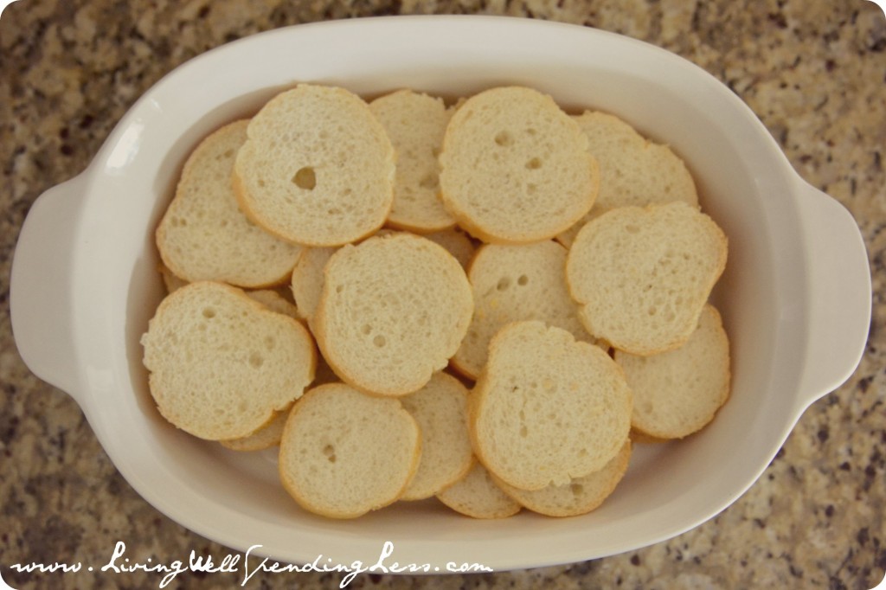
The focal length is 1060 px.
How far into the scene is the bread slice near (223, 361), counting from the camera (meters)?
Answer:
0.45 m
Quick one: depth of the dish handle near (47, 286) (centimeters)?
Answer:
42 cm
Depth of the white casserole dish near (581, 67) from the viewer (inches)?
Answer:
18 in
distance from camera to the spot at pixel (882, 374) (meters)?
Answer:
0.48 m
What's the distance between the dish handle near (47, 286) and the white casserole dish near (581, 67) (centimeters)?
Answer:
24 cm
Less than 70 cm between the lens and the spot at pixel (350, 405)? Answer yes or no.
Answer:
yes
